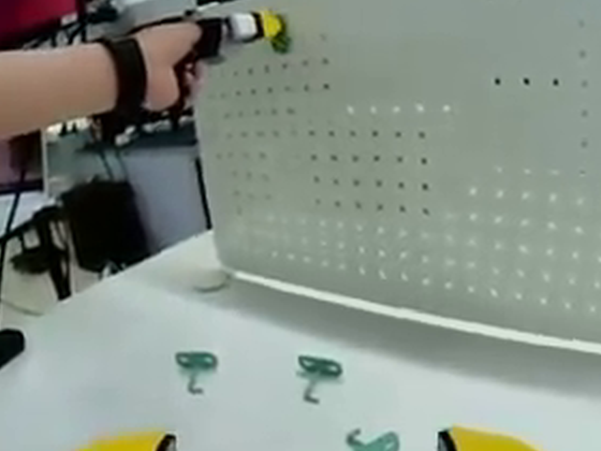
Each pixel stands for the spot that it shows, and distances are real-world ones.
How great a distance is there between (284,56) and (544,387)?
42.8 centimetres

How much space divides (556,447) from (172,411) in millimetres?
331

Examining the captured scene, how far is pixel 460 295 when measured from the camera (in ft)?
1.47

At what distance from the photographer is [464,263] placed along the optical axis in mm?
434

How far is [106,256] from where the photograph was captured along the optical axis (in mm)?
2665

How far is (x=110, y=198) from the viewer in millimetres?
2562

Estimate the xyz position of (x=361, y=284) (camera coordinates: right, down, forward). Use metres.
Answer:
(0.071, 0.069, 0.521)

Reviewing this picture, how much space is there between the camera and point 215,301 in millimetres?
586

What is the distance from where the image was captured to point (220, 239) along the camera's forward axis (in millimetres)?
647

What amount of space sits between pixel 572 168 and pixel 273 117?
327 millimetres

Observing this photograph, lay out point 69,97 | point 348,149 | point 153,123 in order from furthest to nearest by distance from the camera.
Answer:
1. point 153,123
2. point 348,149
3. point 69,97

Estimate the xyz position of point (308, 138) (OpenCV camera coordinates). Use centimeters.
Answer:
(0.8, -9.6, 49.7)

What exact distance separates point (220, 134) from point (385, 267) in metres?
0.27

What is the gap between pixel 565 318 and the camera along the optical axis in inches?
15.08

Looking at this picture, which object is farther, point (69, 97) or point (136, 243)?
point (136, 243)

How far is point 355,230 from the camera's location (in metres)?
0.50

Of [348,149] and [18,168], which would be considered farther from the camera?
[18,168]
